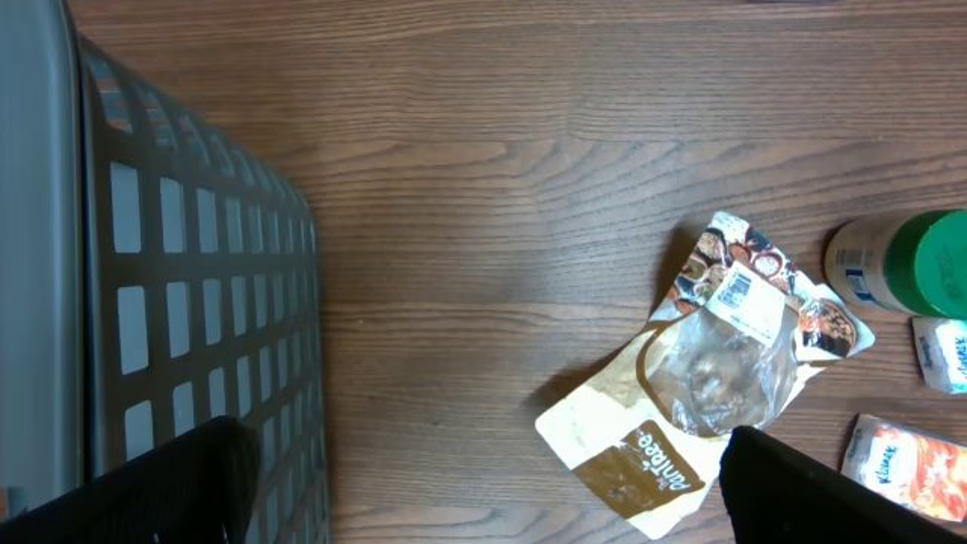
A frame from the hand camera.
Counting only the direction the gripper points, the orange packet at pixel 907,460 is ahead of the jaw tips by 18 centimeters.
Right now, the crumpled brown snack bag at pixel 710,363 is 30 centimeters from the gripper tips.
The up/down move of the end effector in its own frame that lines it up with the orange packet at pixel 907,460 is 20 centimeters down.
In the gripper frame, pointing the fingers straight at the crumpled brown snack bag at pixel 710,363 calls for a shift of 16 centimeters to the right and 14 centimeters down.
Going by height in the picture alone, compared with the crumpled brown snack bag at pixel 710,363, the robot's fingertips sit lower.
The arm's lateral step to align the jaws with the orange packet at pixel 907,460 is 30 centimeters to the right.
